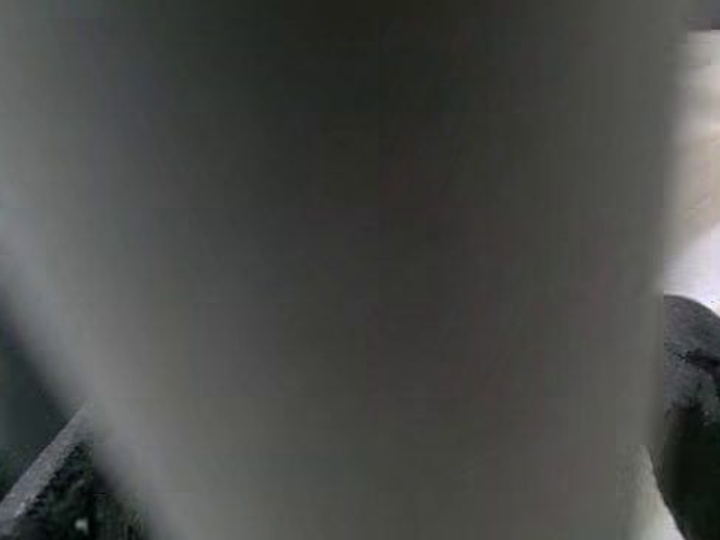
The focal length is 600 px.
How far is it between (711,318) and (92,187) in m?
0.073

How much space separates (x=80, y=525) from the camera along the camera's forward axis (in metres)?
0.063

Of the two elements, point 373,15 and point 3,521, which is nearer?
point 373,15

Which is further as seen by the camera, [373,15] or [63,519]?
[63,519]

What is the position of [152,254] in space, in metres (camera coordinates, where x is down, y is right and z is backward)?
(-0.001, -0.017, -0.049)

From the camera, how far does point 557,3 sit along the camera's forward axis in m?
0.046

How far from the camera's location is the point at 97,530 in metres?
0.063

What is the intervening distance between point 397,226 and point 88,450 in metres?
0.044

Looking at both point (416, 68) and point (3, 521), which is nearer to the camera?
point (416, 68)

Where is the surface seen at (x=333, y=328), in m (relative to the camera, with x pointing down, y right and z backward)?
(0.005, -0.002, -0.047)

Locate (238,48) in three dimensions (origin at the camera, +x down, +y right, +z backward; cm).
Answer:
(-1.5, -0.8, -4.1)

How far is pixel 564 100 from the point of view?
47 mm

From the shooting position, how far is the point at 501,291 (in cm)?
4.7

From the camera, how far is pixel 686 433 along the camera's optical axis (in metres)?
0.072

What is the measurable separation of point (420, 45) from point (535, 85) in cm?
1.0

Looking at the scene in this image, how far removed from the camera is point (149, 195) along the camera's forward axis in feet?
0.153

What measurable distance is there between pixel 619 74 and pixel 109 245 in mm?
47

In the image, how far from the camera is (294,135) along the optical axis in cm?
4.2

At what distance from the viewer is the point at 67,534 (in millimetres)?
62

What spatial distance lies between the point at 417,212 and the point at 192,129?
1.7 cm
